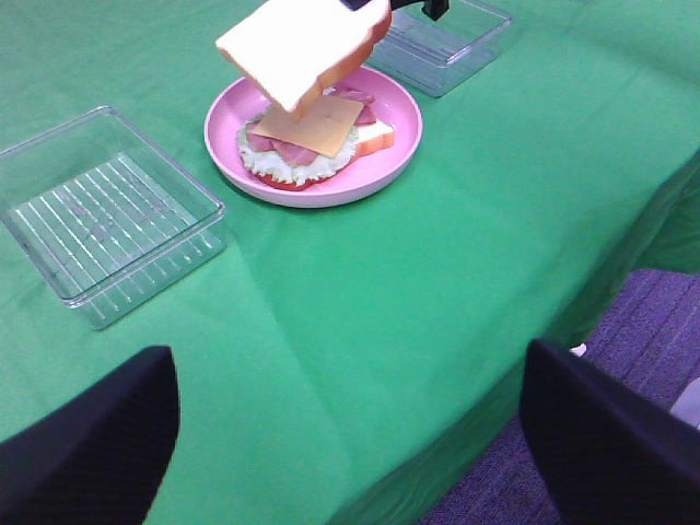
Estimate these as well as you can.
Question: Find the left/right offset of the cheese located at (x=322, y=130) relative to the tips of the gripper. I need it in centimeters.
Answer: left 1.8 centimeters

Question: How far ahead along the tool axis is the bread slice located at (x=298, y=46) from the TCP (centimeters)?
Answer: 35.9 centimeters

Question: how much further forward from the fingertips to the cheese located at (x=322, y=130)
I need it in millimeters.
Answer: 412 millimeters

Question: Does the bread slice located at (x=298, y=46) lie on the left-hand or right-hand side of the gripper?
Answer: left

